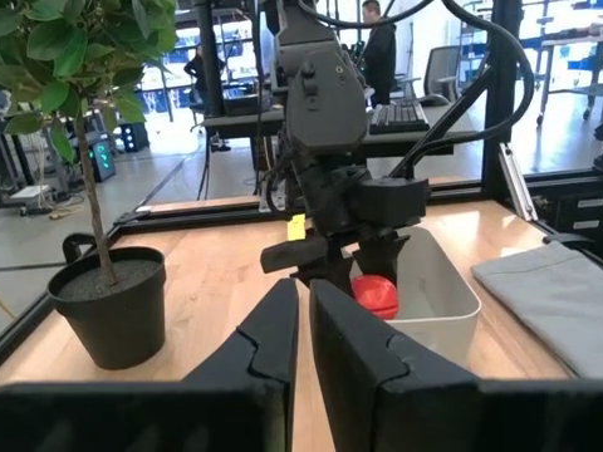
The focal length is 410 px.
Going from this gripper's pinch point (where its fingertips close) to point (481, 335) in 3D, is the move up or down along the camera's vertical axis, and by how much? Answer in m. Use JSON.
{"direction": "down", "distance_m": 0.091}

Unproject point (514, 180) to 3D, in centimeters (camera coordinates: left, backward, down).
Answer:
(-36.4, -73.0, -7.9)

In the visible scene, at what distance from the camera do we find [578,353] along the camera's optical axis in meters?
0.379

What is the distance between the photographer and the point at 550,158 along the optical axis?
336.9 cm

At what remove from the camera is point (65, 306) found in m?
0.367

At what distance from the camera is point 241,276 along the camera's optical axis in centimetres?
58.9

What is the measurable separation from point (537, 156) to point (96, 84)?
12.459 feet

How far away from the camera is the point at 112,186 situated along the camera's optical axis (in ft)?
13.088

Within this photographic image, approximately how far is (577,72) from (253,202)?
190.31 inches

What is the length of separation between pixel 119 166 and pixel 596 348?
16.810ft

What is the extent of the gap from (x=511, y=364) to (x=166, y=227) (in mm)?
624

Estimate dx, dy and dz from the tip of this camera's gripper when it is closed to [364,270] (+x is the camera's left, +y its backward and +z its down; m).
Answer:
(-0.061, -0.302, 0.024)

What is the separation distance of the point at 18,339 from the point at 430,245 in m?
0.505

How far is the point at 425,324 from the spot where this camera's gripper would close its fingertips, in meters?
0.241

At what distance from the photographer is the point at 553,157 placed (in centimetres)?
339.4

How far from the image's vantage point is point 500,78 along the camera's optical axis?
705mm

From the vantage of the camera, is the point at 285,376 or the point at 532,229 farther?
the point at 532,229

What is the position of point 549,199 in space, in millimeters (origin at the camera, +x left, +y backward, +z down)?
(-459, -792, -50)

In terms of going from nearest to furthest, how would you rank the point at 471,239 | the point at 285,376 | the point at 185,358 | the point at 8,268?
the point at 285,376 → the point at 185,358 → the point at 471,239 → the point at 8,268

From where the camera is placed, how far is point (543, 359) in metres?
0.388

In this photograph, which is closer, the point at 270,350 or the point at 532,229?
the point at 270,350

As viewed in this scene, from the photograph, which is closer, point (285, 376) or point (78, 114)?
point (285, 376)

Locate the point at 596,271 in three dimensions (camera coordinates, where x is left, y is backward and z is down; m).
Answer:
(-0.339, -0.495, 0.053)

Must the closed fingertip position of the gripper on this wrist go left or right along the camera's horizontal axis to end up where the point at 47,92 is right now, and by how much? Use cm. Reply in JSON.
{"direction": "left", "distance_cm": 19.5}

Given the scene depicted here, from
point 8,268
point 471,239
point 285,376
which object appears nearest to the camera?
point 285,376

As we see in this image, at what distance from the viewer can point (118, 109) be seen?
0.377 metres

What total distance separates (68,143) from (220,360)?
1.133ft
